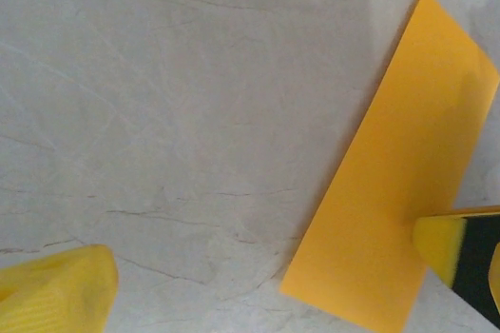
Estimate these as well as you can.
sideways alignment to the sheet near (399, 198) (centimeters):
6.2 right
